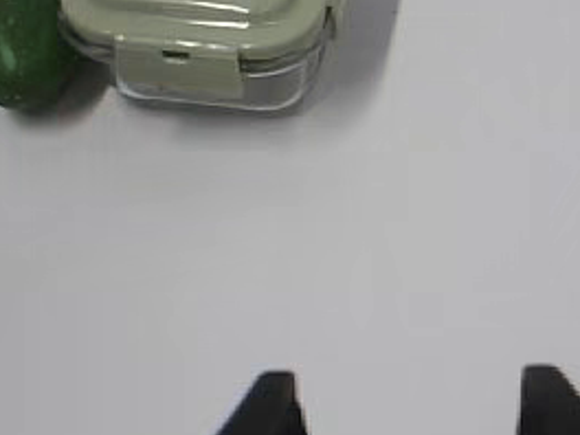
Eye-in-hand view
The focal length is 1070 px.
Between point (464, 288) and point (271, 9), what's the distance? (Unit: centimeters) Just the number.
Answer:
12.4
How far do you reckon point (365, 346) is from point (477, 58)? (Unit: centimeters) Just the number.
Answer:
14.3
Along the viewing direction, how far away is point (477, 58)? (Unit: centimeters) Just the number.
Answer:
44.7
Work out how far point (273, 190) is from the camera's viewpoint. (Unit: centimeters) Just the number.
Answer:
42.1
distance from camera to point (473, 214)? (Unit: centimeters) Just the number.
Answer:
40.2
